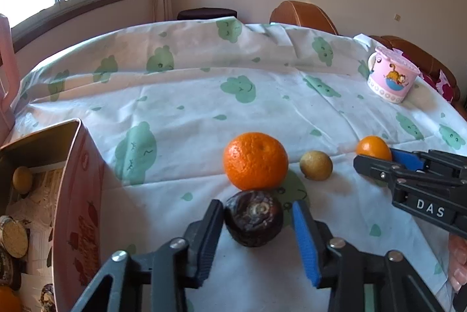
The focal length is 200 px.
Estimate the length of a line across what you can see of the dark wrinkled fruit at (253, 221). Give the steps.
True size ≈ 3.5 cm
Opposite edges: (253, 190), (253, 247)
Apparent size = 247 - 190 = 57 px
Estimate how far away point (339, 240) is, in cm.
7.6
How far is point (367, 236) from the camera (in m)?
0.134
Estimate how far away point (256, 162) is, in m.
0.130
